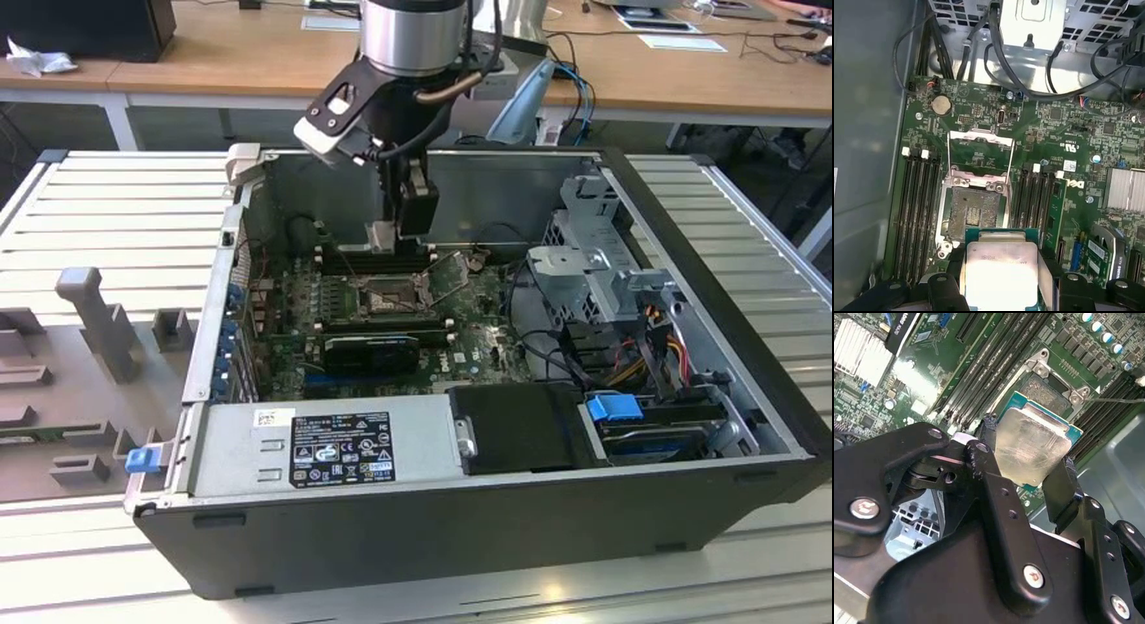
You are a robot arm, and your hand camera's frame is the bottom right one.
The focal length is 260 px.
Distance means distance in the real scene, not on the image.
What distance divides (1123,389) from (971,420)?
0.510 ft

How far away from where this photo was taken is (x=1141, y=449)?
0.238 metres

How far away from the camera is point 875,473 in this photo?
74 millimetres

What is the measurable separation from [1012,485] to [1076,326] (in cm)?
19.4

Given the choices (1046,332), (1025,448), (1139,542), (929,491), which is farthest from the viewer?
(929,491)

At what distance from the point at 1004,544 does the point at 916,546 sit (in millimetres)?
211

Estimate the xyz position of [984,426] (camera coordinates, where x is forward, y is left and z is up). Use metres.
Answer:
(0.138, 0.003, 0.023)

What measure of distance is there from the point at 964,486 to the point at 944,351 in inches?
6.86

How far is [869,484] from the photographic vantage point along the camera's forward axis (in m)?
0.069

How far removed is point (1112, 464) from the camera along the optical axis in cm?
25.8

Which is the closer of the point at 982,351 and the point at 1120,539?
the point at 1120,539

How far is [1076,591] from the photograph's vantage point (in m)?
0.072

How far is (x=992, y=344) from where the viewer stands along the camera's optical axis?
0.228 meters

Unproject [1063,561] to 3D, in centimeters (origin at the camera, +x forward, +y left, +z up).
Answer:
(8.0, -2.3, -3.0)

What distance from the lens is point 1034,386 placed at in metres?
0.246

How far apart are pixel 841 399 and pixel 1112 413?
0.898 ft

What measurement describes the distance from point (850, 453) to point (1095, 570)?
0.079 m

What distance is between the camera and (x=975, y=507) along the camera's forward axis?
0.092 metres

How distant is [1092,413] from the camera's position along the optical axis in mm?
258

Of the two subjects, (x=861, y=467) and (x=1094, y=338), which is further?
(x=1094, y=338)

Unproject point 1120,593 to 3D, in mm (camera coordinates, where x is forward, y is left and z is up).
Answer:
(69, -36, -35)

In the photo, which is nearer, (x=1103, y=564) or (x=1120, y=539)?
(x=1103, y=564)

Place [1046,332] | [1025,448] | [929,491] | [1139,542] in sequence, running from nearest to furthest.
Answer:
[1139,542] → [1025,448] → [1046,332] → [929,491]
